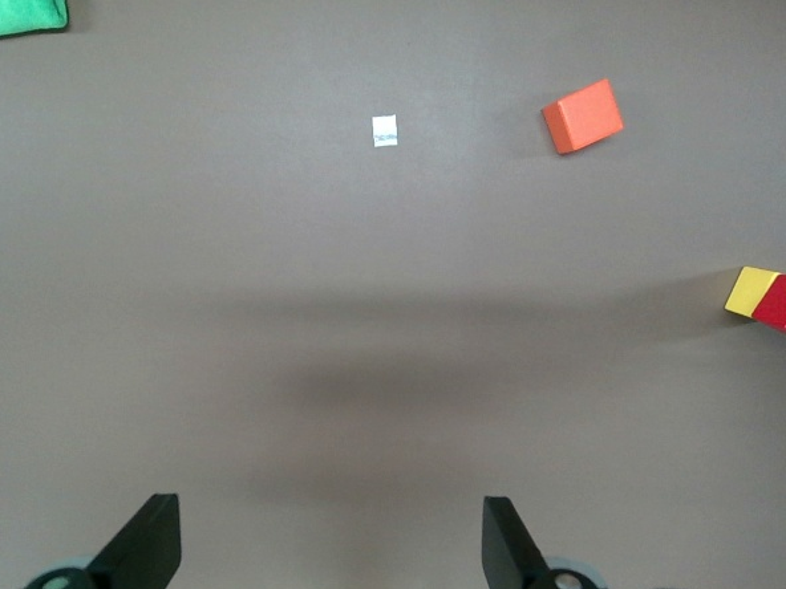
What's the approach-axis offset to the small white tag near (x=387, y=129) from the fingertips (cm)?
38.7
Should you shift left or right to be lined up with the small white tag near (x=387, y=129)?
right
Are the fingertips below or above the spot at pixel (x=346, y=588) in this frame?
above
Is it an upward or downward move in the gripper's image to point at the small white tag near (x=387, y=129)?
up
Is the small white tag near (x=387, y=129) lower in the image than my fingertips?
no
